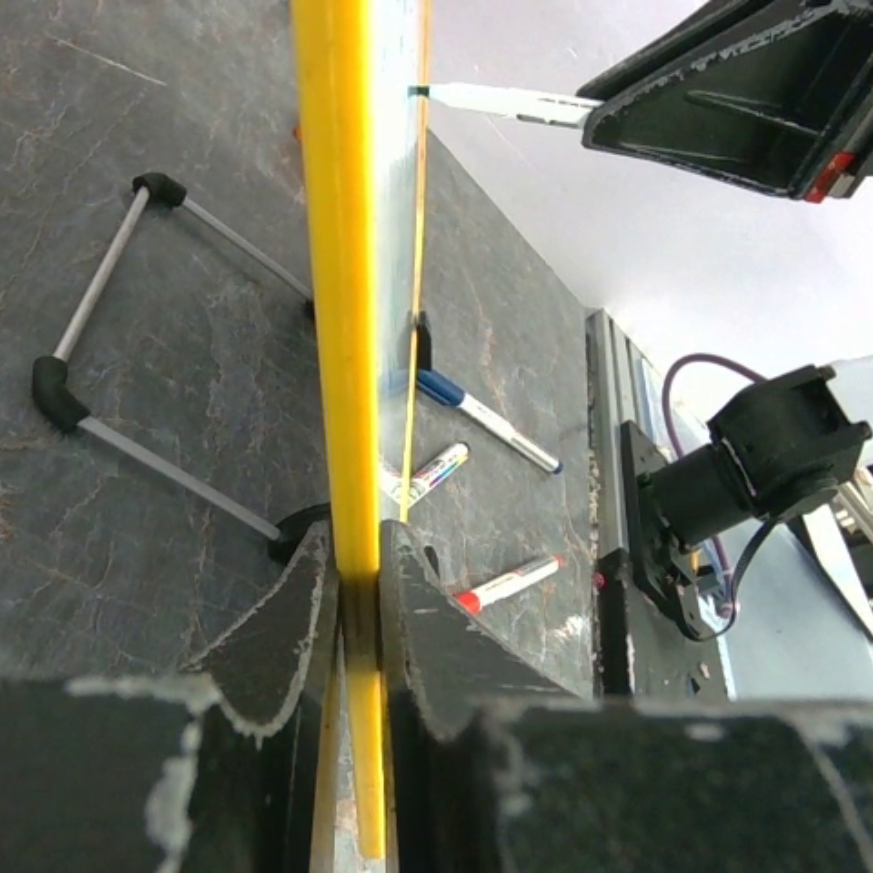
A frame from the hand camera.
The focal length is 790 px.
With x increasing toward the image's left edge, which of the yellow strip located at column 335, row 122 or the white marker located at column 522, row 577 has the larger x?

the yellow strip

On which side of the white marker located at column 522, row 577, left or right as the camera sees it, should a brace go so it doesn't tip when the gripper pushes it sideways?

right

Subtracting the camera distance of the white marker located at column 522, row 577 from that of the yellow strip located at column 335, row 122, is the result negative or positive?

negative

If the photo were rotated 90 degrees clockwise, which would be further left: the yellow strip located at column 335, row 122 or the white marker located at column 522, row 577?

the white marker

